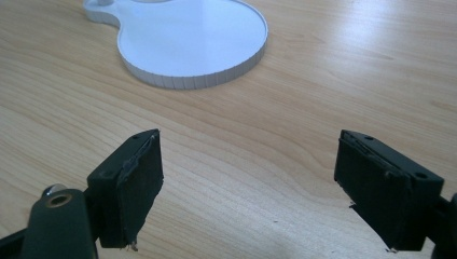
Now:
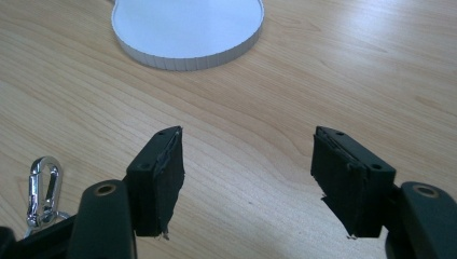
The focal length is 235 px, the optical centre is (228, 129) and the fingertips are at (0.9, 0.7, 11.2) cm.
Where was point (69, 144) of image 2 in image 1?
[79, 170]
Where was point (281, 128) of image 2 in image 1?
[298, 141]
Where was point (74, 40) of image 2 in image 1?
[81, 65]
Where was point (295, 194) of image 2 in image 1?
[322, 210]
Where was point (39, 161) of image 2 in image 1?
[49, 190]
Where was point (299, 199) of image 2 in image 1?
[326, 214]
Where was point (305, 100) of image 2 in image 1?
[319, 111]
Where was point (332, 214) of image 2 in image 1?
[365, 227]
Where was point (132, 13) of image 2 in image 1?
[136, 36]
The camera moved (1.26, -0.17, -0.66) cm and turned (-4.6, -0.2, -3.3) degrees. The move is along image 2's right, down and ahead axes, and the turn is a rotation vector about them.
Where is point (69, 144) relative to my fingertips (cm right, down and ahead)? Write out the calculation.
Same point in image 1: (79, 170)
Lens distortion: small
Corrected for the turn = (79, 170) rotated by (4.6, 0.2, 3.3) degrees = (80, 142)
Shift in x = 80 - 69 = 11 px
Pixels from centre = 80 - 228 = -148 px
Depth = (focal length * move right - pixels from centre * move ahead) / shift = (235 * 1.26 - (-148) * (-0.66)) / 11 = (296.1 - 97.68) / 11 = 198.42 / 11 = 18.0 cm
Right of the camera = (x - centre x) * depth / focal length = (69 - 228) * 18.0 / 235 = -12.2 cm
Down from the camera = (y - centre y) * depth / focal length = (144 - 129) * 18.0 / 235 = 1.1 cm
From the fingertips = (right, down, depth) - fingertips = (-12.2, 1.1, 18.0) - (0.9, 0.7, 11.2) = (-13.1, 0.4, 6.8) cm
Between the fingers? no
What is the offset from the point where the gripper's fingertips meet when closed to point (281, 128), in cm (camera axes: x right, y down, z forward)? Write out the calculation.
Same point in image 1: (298, 141)
Lens distortion: small
Corrected for the turn = (298, 141) rotated by (4.6, 0.2, 3.3) degrees = (299, 126)
Shift in x = 299 - 281 = 18 px
Pixels from centre = 299 - 228 = 71 px
Depth = (focal length * move right - pixels from centre * move ahead) / shift = (235 * 1.26 - 71 * (-0.66)) / 18 = (296.1 - (-46.86)) / 18 = 342.96 / 18 = 19.1 cm
Right of the camera = (x - centre x) * depth / focal length = (281 - 228) * 19.1 / 235 = 4.3 cm
Down from the camera = (y - centre y) * depth / focal length = (128 - 129) * 19.1 / 235 = -0.1 cm
From the fingertips = (right, down, depth) - fingertips = (4.3, -0.1, 19.1) - (0.9, 0.7, 11.2) = (3.4, -0.8, 7.9) cm
Between the fingers? no
